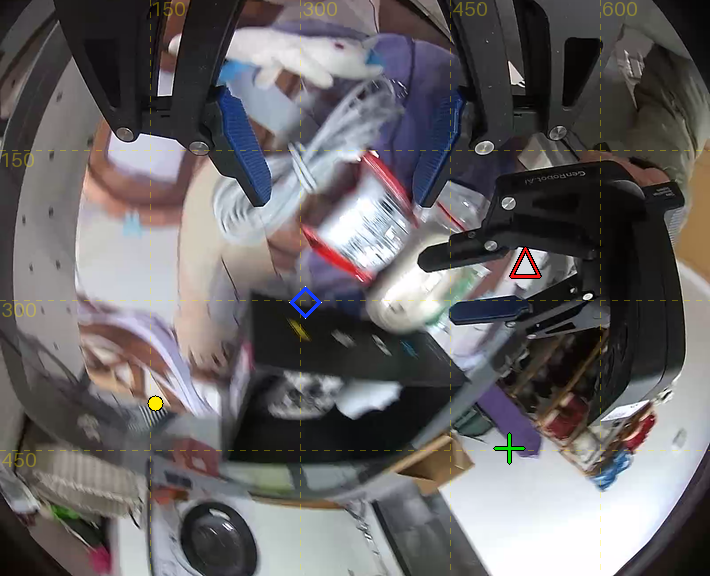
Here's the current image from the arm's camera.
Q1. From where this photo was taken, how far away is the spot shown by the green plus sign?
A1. Approx. 1016 millimetres.

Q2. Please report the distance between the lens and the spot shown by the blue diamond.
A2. Approx. 201 millimetres.

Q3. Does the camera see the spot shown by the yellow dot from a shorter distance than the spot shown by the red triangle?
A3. Yes.

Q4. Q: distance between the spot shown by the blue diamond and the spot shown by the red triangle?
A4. Approx. 254 millimetres.

